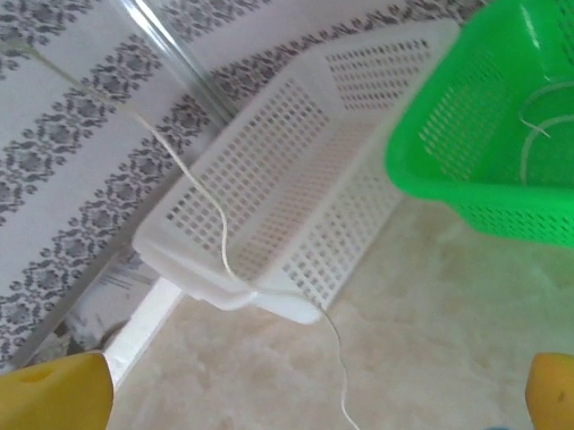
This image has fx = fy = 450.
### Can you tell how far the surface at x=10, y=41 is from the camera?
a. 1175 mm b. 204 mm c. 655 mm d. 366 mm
c. 655 mm

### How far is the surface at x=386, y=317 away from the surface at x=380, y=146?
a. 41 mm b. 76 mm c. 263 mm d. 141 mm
d. 141 mm

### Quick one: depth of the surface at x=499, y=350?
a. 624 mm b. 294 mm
b. 294 mm

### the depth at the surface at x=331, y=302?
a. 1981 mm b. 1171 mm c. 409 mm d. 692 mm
c. 409 mm

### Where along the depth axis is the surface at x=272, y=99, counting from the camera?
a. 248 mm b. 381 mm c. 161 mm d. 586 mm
d. 586 mm

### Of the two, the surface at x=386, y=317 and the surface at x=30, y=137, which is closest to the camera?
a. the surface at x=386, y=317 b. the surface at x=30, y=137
a. the surface at x=386, y=317

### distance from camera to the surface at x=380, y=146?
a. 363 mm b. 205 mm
a. 363 mm

